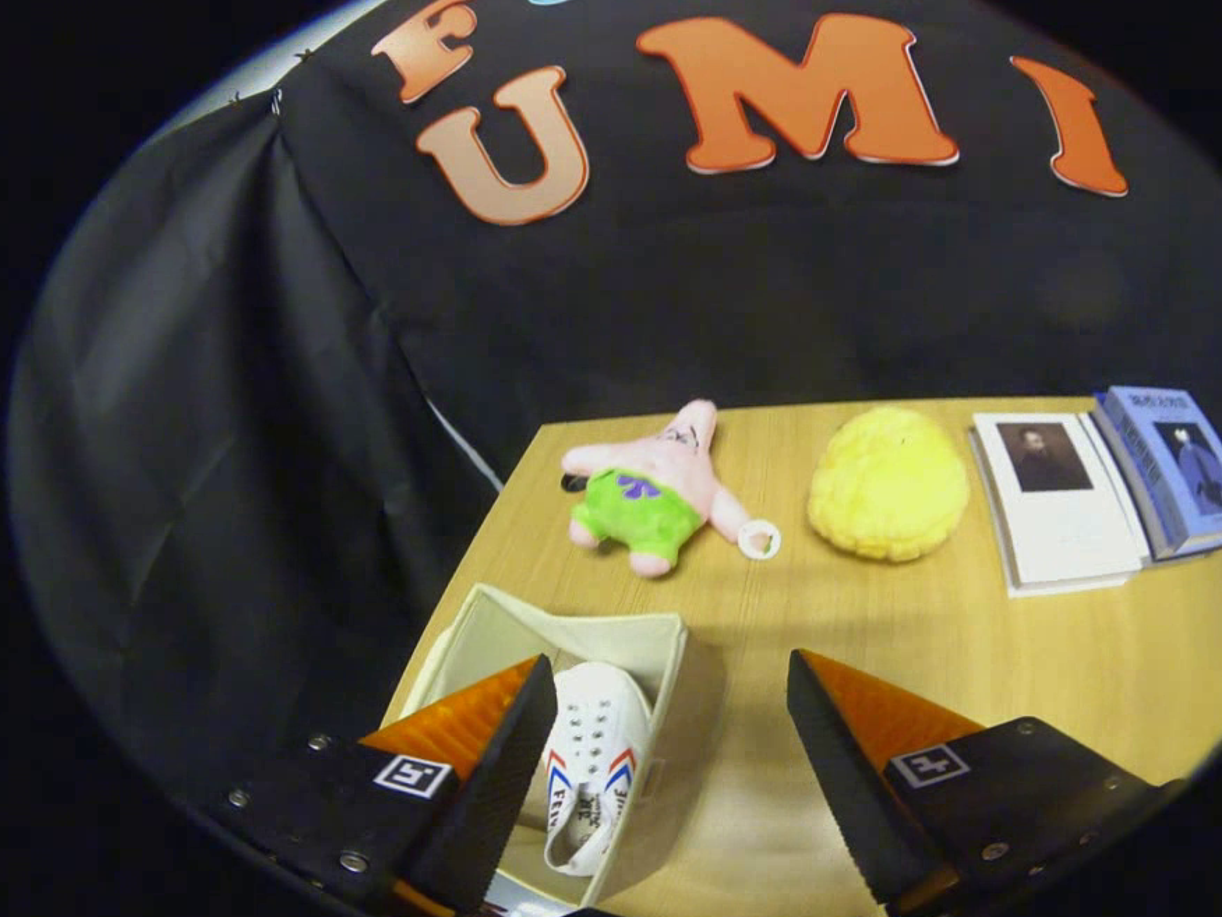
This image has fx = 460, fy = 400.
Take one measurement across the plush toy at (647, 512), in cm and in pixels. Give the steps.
Real span: about 21.1 cm
Edges: (575, 541), (720, 483)
Apparent span = sqrt((720 - 575)^2 + (541 - 483)^2) = 156 px
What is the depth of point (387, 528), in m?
0.799
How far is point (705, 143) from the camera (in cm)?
47.5
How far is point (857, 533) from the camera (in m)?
0.473
